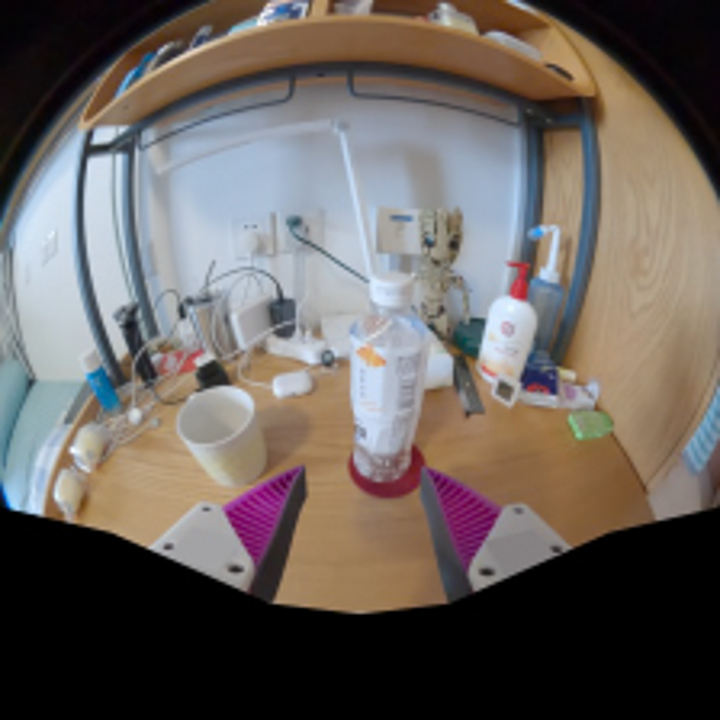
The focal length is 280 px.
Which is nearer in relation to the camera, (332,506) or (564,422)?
(332,506)

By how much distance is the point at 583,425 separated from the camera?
305 millimetres

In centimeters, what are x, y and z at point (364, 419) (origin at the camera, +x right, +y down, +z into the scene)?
(0.2, 5.0, 22.7)

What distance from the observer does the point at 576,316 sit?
0.38 metres

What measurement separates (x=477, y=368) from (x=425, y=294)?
0.15 m

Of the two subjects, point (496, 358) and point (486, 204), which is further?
point (486, 204)

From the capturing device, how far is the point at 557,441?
305mm

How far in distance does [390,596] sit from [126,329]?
0.52m

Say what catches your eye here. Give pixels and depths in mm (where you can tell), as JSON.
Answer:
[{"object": "wooden desk", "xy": [339, 541], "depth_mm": 226}, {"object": "cream cup", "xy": [226, 432]}, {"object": "clear plastic water bottle", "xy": [387, 380]}, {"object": "red coaster", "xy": [387, 490], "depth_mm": 273}, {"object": "white lotion bottle", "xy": [509, 335], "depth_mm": 358}, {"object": "wooden shelf", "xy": [339, 59]}]

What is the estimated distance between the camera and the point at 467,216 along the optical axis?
0.48m

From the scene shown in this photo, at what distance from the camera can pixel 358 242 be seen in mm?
503

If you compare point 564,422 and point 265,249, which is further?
point 265,249

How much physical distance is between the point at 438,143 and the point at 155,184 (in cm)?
58.1

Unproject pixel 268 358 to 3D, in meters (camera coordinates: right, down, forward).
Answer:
(-0.167, 0.000, 0.483)

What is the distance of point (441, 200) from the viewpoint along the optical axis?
0.46 metres

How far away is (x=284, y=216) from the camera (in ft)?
1.51

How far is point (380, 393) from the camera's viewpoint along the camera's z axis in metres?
0.20

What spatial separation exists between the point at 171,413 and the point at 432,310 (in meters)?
0.45
